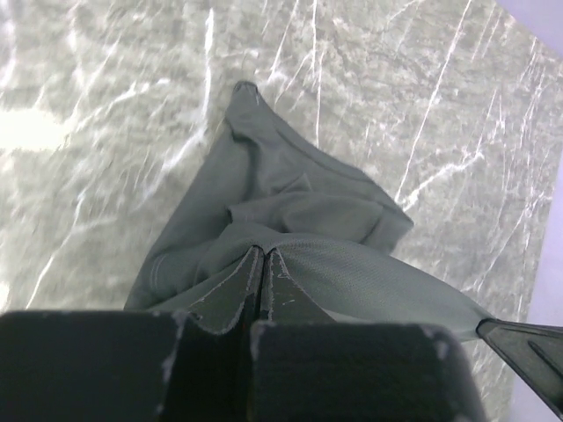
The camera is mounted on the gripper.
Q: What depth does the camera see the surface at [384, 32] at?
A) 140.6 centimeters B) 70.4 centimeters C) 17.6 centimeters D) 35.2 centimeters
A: D
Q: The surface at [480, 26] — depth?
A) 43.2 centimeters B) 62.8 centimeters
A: A
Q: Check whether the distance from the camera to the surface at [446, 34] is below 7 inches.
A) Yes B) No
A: B
